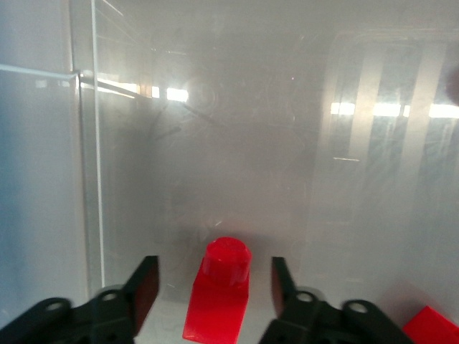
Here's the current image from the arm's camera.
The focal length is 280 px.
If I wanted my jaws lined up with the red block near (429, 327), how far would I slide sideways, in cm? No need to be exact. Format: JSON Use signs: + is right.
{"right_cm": 13}
